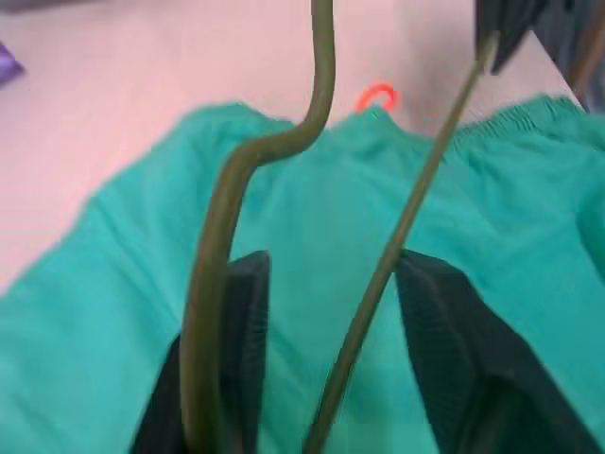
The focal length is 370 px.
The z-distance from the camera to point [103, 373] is 19.6 cm.
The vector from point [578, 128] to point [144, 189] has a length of 27.0 cm.
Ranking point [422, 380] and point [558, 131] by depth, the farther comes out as point [558, 131].
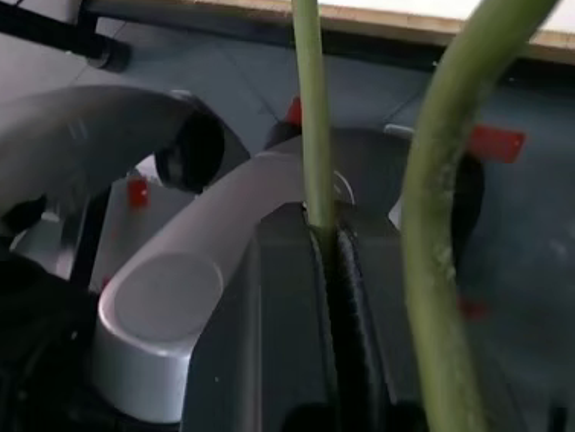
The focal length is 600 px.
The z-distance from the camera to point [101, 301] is 29.0 cm.
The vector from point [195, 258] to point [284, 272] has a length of 23.1 cm.
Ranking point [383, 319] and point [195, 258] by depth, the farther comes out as point [195, 258].
